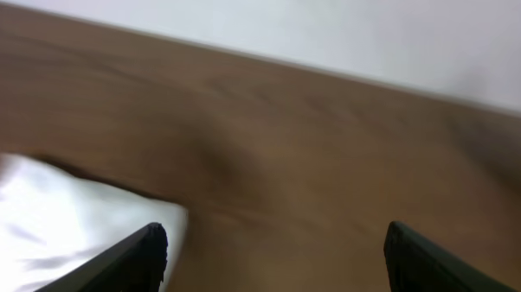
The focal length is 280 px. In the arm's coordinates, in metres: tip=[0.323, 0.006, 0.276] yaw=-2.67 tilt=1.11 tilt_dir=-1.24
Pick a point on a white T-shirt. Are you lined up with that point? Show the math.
White T-shirt: at (61, 219)
Spot straight below the gripper: below the image
Offset right in the image ≈ -0.162 m
Offset up in the image ≈ 0.077 m
Image right, in the arm's axes = (cos(yaw), sin(yaw)) = (cos(-2.67), sin(-2.67)) = (-0.891, -0.454)
Image up, in the arm's axes = (-sin(yaw), cos(yaw)) = (0.454, -0.891)
Move = offset right × image right + offset up × image up = -0.162 × (-0.891, -0.454) + 0.077 × (0.454, -0.891) = (0.179, 0.005) m
Goal = tip + move = (0.323, 0.006) + (0.179, 0.005) = (0.502, 0.011) m
Length of the move = √(0.179² + 0.005²) = 0.179 m
Lined up (within 0.02 m)? 0.179 ≥ 0.02, so no
